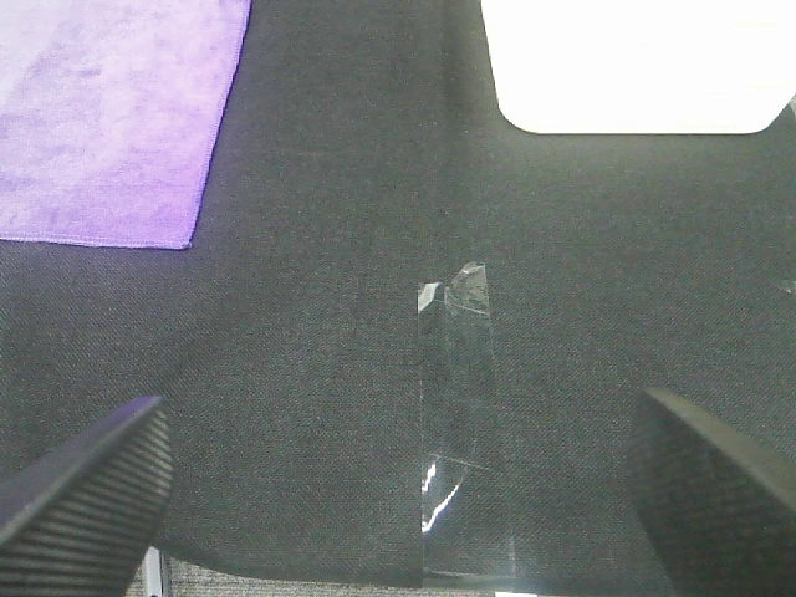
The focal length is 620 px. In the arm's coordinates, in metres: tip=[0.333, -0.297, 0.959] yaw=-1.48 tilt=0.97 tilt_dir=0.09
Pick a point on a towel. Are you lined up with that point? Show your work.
Towel: pixel (112, 117)
Going straight down, the gripper lands: below the picture
Error right in the picture: about -0.206 m
Error up in the picture: about 0.325 m
Picture right, in the arm's axes = (cos(yaw), sin(yaw)) = (cos(-1.48), sin(-1.48)) = (0.091, -0.996)
Picture up, in the arm's axes = (-sin(yaw), cos(yaw)) = (0.996, 0.091)
Move = error right * picture right + error up * picture up = -0.206 * (0.091, -0.996) + 0.325 * (0.996, 0.091) = (0.305, 0.235) m
Goal = tip + move = (0.333, -0.297) + (0.305, 0.235) = (0.638, -0.062) m
Length of the move = sqrt(0.305^2 + 0.235^2) = 0.385 m
Lined up (within 0.02 m)? 0.385 >= 0.02, so no
